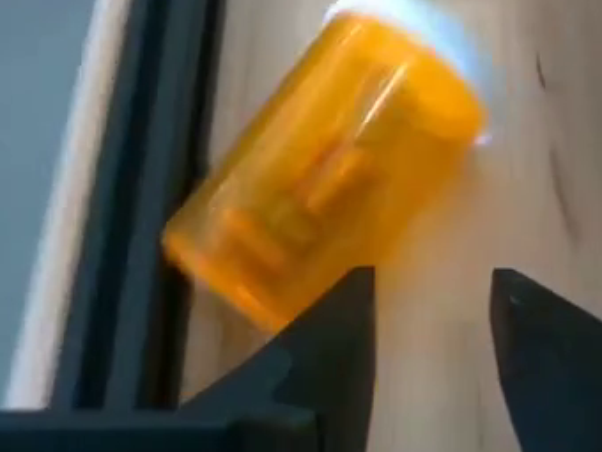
**What is the separation between the fingertips and the orange medicine bottle at (369,124) in inches? Just the number.**
1.3

